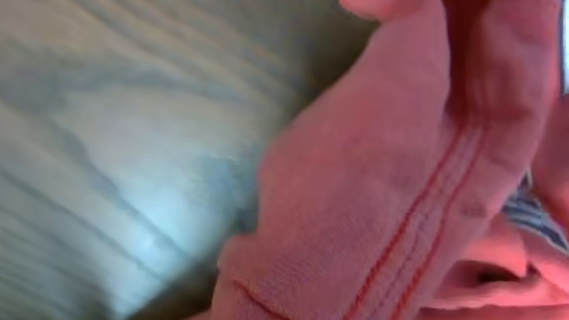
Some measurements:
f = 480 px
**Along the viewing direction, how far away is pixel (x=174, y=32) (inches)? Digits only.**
7.9

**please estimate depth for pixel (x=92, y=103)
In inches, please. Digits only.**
7.9

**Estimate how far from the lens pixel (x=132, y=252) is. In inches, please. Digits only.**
8.2

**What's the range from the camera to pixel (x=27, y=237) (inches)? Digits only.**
8.1

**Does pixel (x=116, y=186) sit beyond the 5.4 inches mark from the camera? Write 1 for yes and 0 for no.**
1

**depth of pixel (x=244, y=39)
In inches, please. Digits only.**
7.9

